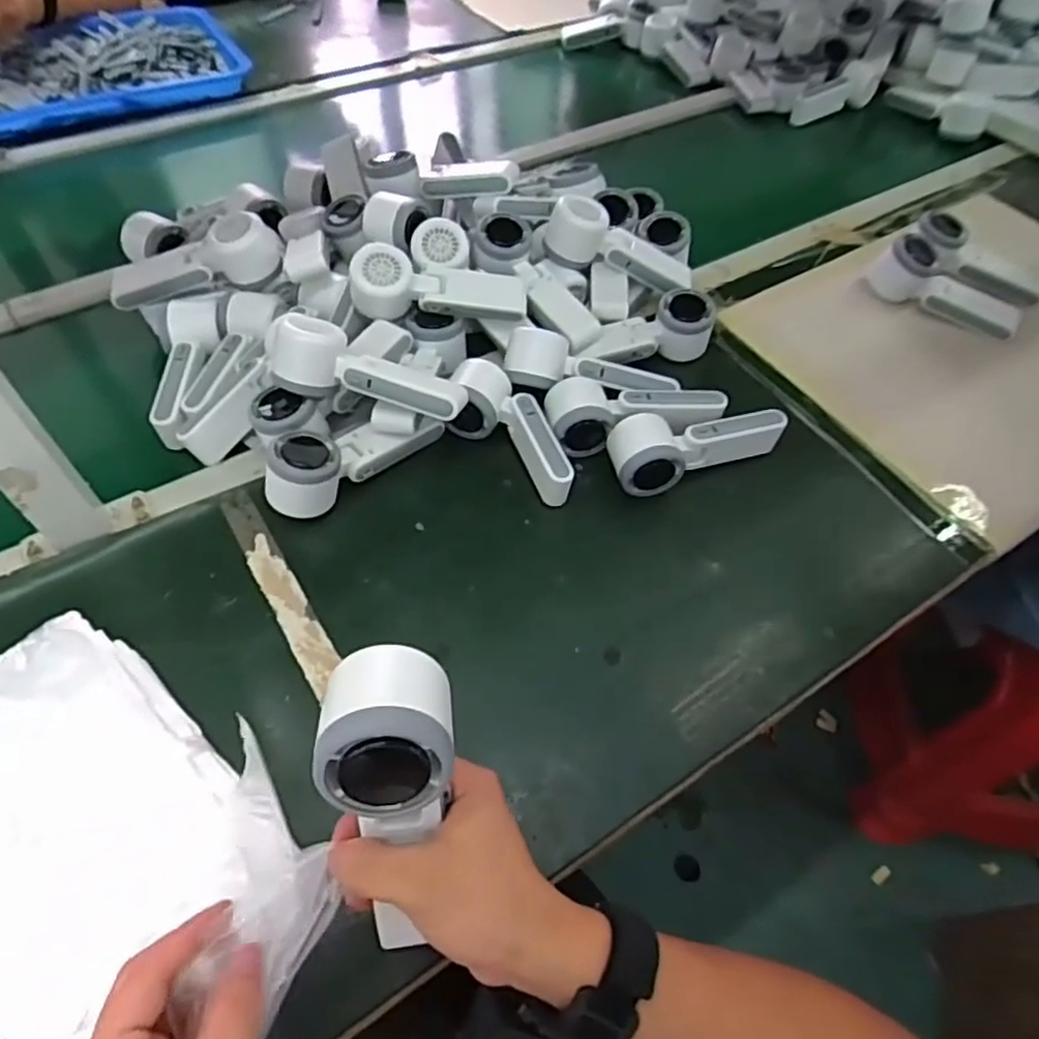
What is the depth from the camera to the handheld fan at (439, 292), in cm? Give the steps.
Opposite edges: (349, 281), (521, 281)
Real size parallel to the image plane ≈ 16.4 cm
Apparent size = 521 - 349 = 172 px
Focal length ≈ 690 px
Distance = focal length · real size / apparent size = 690 · 16.4 / 172 = 65.8 cm
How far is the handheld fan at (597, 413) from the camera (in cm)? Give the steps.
Opposite edges: (555, 434), (722, 393)
Real size parallel to the image plane ≈ 16.0 cm
Apparent size = √((722 - 555)² + (434 - 393)²) = 172 px
Distance = focal length · real size / apparent size = 690 · 16.0 / 172 = 64.2 cm
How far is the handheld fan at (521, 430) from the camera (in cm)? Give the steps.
Opposite edges: (450, 378), (574, 475)
Real size parallel to the image plane ≈ 14.2 cm
Apparent size = √((574 - 450)² + (475 - 378)²) = 157 px
Distance = focal length · real size / apparent size = 690 · 14.2 / 157 = 62.4 cm
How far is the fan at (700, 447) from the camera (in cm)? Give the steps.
Opposite edges: (615, 475), (783, 413)
Real size parallel to the image plane ≈ 16.1 cm
Apparent size = √((783 - 615)² + (475 - 413)²) = 179 px
Distance = focal length · real size / apparent size = 690 · 16.1 / 179 = 62.1 cm
